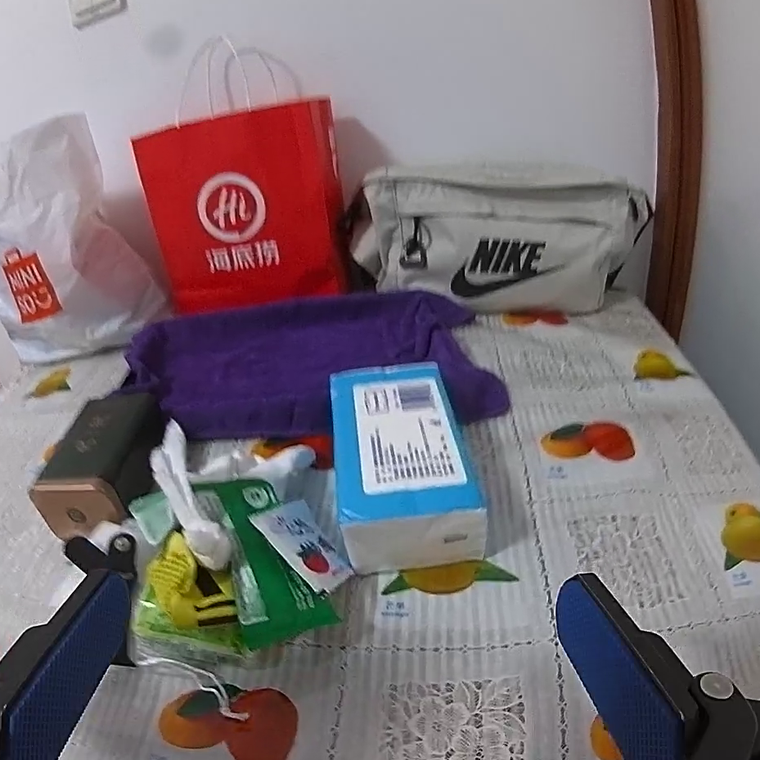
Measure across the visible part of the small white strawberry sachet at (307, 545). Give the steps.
Actual size: about 6.3 cm
Endpoints: (274, 508), (341, 583)
Apparent size = sqrt((341 - 274)^2 + (583 - 508)^2) = 101 px
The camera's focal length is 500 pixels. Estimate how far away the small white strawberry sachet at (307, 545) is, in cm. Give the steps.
Depth = focal length * actual size / apparent size = 500 * 6.3 / 101 = 31.2 cm
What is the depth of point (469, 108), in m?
0.56
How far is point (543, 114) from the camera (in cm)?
55.4
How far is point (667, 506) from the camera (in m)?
0.32
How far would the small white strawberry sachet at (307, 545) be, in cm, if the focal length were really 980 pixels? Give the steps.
Depth = focal length * actual size / apparent size = 980 * 6.3 / 101 = 61.1 cm
